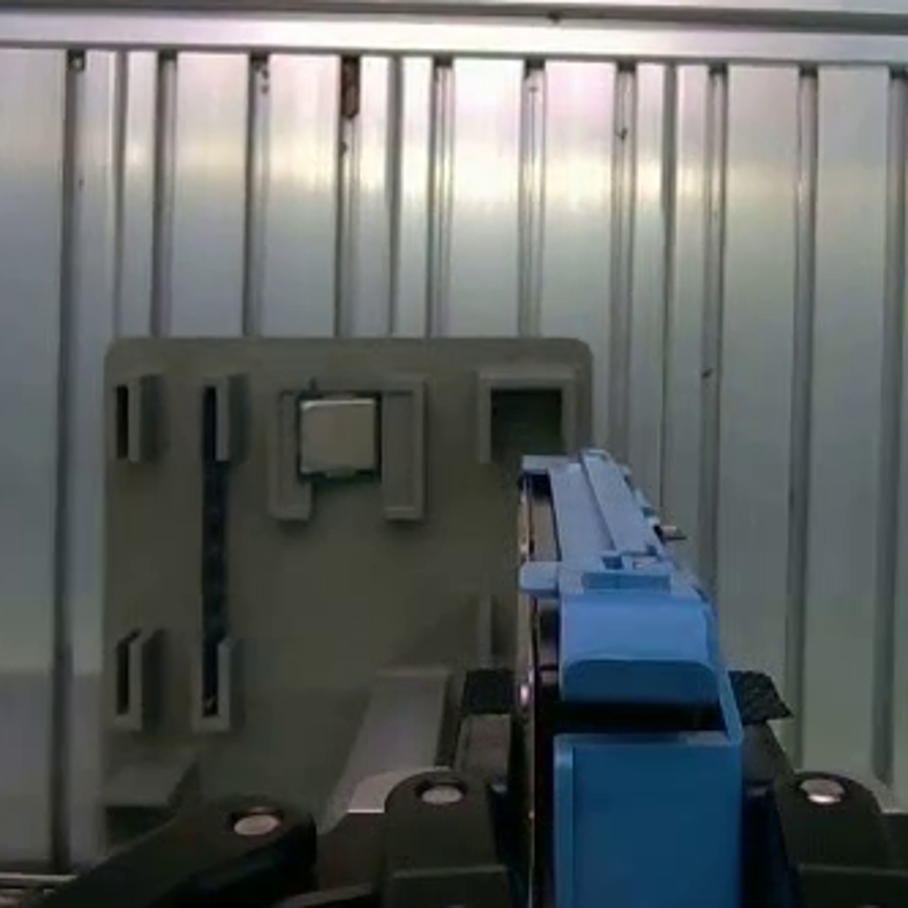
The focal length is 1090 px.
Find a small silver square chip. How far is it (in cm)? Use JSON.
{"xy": [334, 432], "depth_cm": 45.1}
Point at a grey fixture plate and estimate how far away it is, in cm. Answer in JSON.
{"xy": [304, 538], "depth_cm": 45.9}
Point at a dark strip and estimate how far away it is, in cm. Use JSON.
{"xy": [214, 565], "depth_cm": 45.1}
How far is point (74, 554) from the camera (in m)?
0.470
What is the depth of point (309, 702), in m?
0.460
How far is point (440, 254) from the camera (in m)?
0.469
